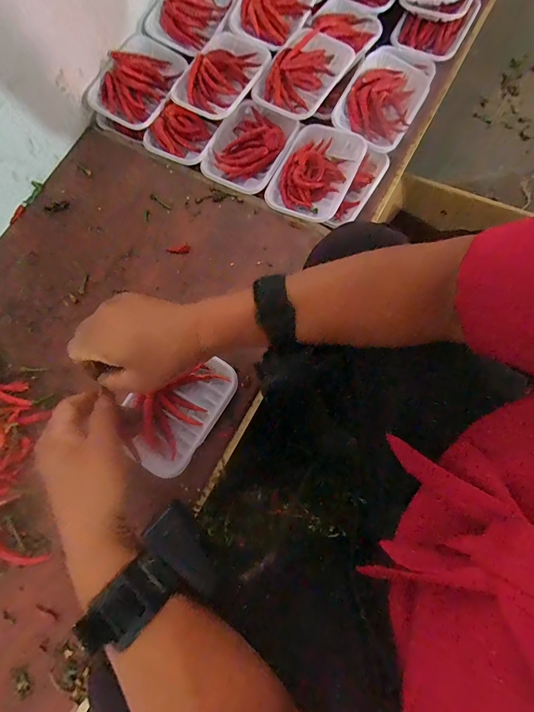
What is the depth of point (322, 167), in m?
0.435
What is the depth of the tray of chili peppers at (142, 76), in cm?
48.5
